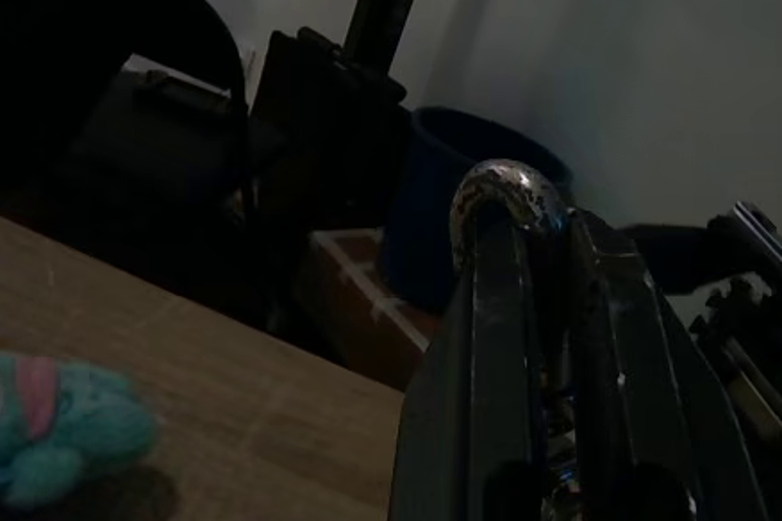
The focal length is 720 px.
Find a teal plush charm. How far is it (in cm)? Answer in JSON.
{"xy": [16, 429], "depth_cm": 24.2}
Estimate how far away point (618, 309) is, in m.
0.079
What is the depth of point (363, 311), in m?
1.158
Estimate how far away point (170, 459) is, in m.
0.301
